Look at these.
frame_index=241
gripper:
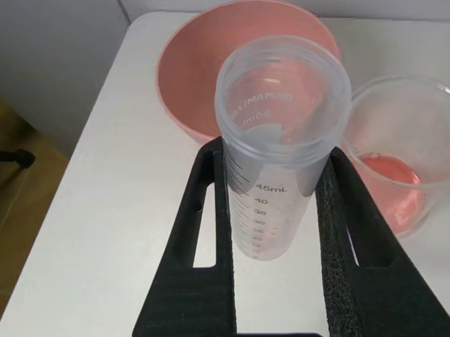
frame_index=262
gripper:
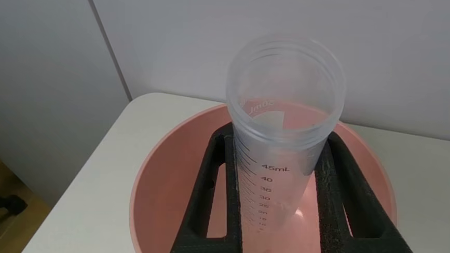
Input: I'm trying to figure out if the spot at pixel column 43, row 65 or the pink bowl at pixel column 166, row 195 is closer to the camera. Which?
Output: The pink bowl at pixel column 166, row 195
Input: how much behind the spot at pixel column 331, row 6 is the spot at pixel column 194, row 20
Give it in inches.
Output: Approx. 1.8 inches
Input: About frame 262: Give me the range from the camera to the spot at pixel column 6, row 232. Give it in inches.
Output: Approx. 43.9 inches
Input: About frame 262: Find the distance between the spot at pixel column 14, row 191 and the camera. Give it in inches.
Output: Approx. 48.4 inches
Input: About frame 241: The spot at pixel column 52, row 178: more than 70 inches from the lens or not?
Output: No
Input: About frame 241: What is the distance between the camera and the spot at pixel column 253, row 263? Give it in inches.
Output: Approx. 12.2 inches
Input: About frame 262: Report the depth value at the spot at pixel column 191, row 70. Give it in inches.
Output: Approx. 13.2 inches
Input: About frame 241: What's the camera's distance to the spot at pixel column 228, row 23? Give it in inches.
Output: Approx. 13.7 inches
